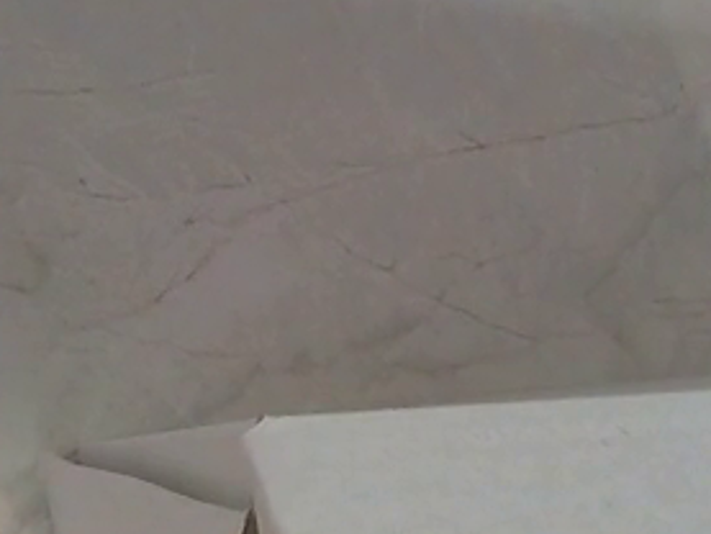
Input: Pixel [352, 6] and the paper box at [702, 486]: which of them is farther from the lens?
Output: pixel [352, 6]
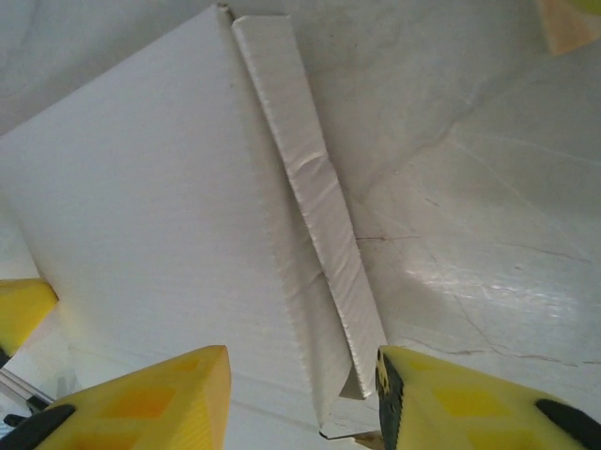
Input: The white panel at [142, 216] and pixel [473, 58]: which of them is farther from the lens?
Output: the white panel at [142, 216]
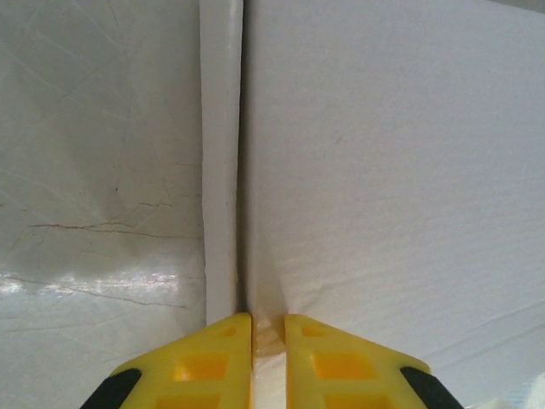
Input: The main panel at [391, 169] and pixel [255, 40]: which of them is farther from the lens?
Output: the main panel at [391, 169]
